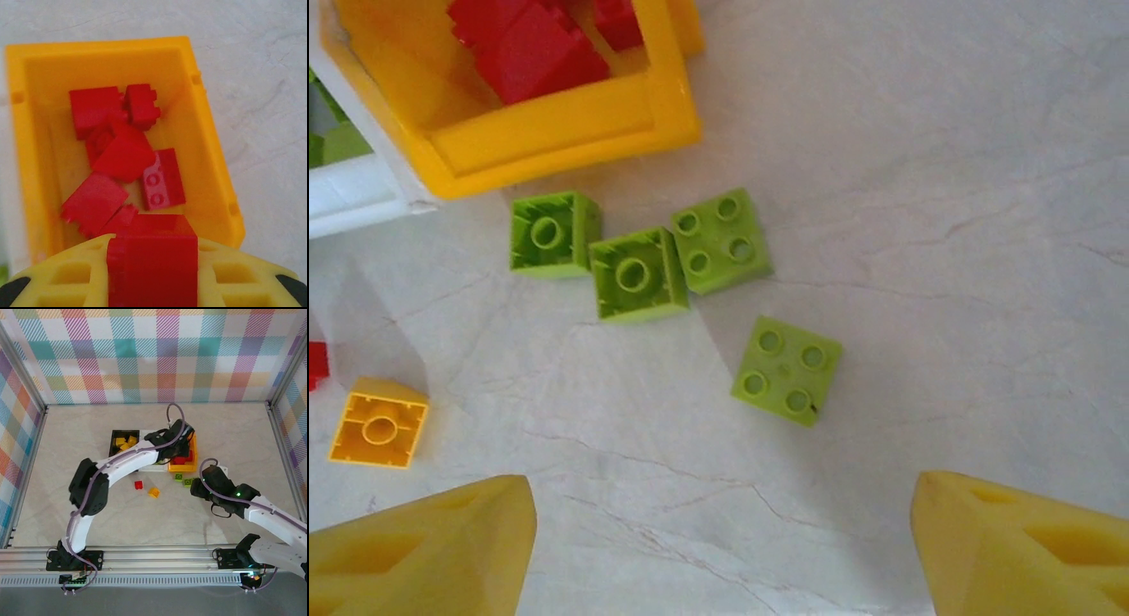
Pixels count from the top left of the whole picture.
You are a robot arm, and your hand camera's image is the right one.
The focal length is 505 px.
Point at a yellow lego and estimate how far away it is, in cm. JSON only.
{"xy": [379, 424], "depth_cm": 22.6}
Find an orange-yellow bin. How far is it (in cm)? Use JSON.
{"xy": [565, 128], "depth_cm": 19.1}
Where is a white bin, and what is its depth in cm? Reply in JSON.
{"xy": [354, 193], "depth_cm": 22.0}
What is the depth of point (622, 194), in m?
0.225
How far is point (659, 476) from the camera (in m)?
0.206
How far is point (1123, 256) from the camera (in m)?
0.170
